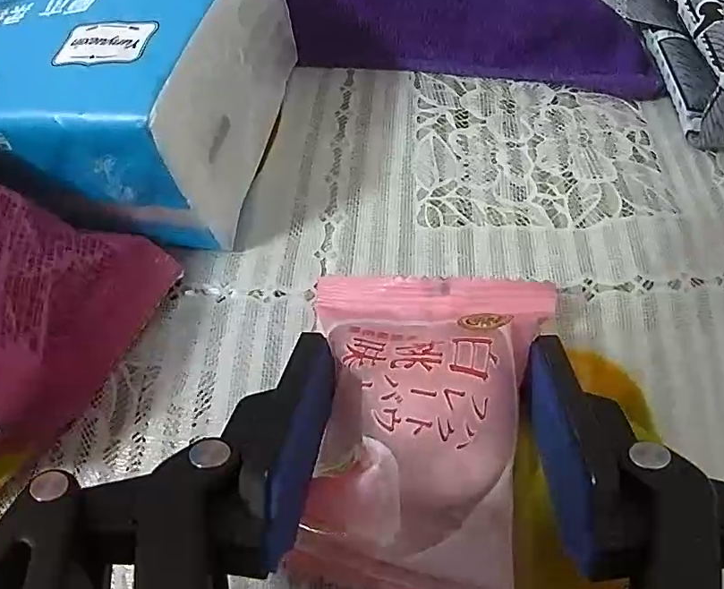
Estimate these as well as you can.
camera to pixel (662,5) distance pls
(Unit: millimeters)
Approximately 164 millimeters
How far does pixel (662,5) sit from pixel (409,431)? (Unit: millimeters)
Approximately 178 millimeters
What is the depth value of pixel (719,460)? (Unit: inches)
Approximately 4.1 inches
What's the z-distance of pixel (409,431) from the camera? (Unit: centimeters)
Approximately 10.5 centimeters
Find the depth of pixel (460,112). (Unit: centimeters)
Approximately 16.8 centimeters
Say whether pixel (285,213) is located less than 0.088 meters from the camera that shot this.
No
